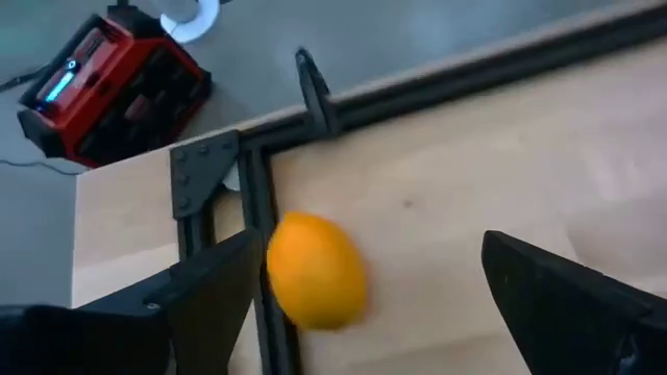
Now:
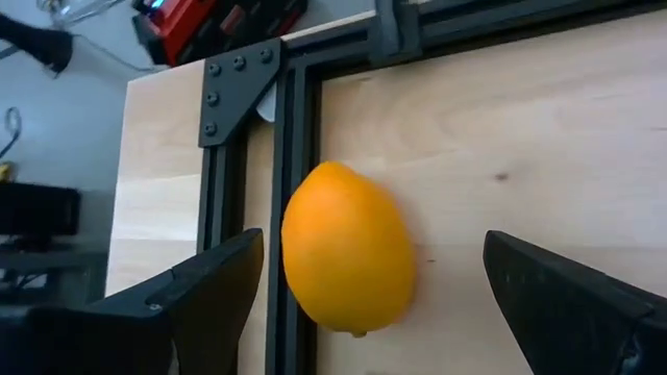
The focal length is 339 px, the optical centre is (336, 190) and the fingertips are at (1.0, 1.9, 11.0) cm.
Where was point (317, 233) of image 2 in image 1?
[300, 257]
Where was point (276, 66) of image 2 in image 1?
[236, 149]
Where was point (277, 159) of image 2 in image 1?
[247, 217]
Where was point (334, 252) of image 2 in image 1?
[313, 267]
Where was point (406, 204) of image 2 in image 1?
[349, 233]
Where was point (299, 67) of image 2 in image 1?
[254, 148]
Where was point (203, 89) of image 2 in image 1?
[172, 173]
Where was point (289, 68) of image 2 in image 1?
[246, 149]
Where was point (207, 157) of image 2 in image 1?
[182, 227]
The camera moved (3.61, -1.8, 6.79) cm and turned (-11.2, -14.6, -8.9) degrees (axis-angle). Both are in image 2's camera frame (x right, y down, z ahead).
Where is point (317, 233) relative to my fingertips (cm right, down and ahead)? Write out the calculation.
In image 1: (300, 257)
Lens distortion: small
Without the rotation = (300, 257) rotated by (11.2, 14.6, 8.9) degrees = (382, 190)
Disparity in x = 382 - 317 = 65 px
Pixels from centre = 382 - 336 = 46 px
Depth = (focal length * move right - pixels from centre * move ahead) / disparity = (339 * 3.61 - 46 * 6.79) / 65 = (1223.79 - 312.34) / 65 = 911.45 / 65 = 14.0 cm
Right of the camera = (x - centre x) * depth / focal length = (317 - 336) * 14.0 / 339 = -0.8 cm
Down from the camera = (y - centre y) * depth / focal length = (233 - 190) * 14.0 / 339 = 1.8 cm
Offset = (right, down, depth) - fingertips = (-0.8, 1.8, 14.0) - (1.0, 1.9, 11.0) = (-1.8, -0.1, 3.0) cm
Would the fingertips close on that exact spot? no
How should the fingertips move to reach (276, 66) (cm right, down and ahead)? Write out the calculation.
In image 1: (236, 149)
Lens distortion: small
Without the rotation = (236, 149) rotated by (11.2, 14.6, 8.9) degrees = (335, 74)
Disparity in x = 335 - 276 = 59 px
Pixels from centre = 335 - 336 = -1 px
Depth = (focal length * move right - pixels from centre * move ahead) / disparity = (339 * 3.61 - (-1) * 6.79) / 59 = (1223.79 - (-6.79)) / 59 = 1230.58 / 59 = 20.9 cm
Right of the camera = (x - centre x) * depth / focal length = (276 - 336) * 20.9 / 339 = -3.7 cm
Down from the camera = (y - centre y) * depth / focal length = (66 - 190) * 20.9 / 339 = -7.6 cm
Offset = (right, down, depth) - fingertips = (-3.7, -7.6, 20.9) - (1.0, 1.9, 11.0) = (-4.7, -9.5, 9.9) cm
Would the fingertips close on that exact spot? no
